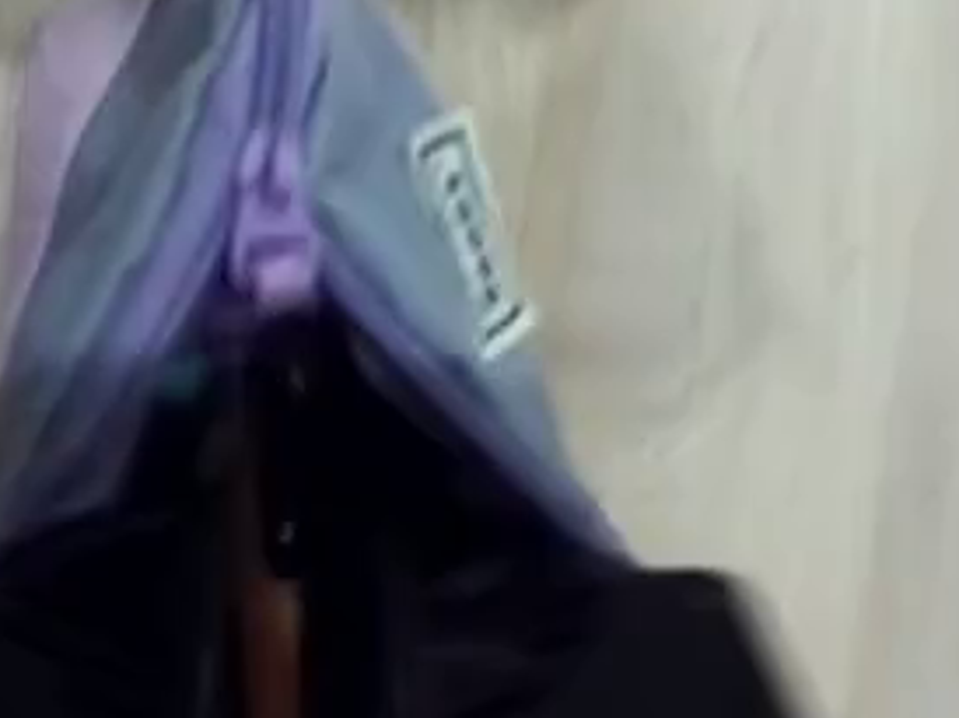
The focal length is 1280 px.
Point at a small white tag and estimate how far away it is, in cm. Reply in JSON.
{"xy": [442, 145], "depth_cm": 22.3}
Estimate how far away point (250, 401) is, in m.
0.194
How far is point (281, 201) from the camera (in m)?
0.192
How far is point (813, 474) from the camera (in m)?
0.288
